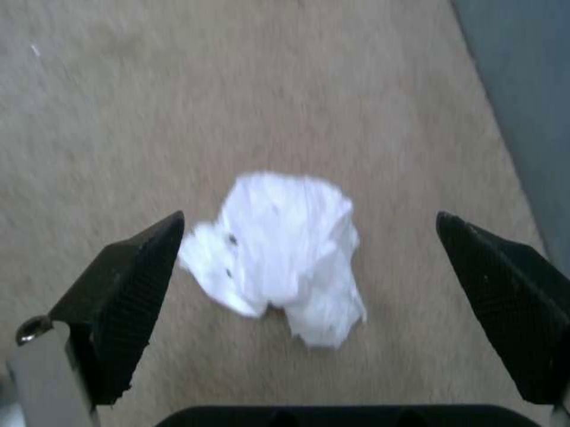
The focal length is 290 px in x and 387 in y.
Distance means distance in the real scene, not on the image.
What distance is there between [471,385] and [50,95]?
1.101 ft

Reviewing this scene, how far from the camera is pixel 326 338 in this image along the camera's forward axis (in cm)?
18.8

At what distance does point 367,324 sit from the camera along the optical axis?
8.01 inches

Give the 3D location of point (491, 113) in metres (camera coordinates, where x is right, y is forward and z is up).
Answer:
(0.246, 0.338, 0.088)

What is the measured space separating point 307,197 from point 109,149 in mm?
136

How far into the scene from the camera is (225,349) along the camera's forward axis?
16.8cm

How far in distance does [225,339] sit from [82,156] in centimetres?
12.7

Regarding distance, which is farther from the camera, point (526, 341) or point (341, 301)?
point (341, 301)

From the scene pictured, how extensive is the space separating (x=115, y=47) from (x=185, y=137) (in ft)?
0.269

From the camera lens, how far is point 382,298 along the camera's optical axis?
0.216 meters

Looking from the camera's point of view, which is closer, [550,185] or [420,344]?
[420,344]

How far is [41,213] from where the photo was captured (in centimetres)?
16.5

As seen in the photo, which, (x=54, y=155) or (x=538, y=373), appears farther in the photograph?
(x=54, y=155)

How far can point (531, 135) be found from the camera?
0.957 feet

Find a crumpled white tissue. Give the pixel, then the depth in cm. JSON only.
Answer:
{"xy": [285, 249], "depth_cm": 19.1}

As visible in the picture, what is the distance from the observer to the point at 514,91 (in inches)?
12.20

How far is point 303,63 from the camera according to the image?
29.2 cm

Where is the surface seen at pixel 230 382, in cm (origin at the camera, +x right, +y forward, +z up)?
(-3.0, 16.3, -7.3)
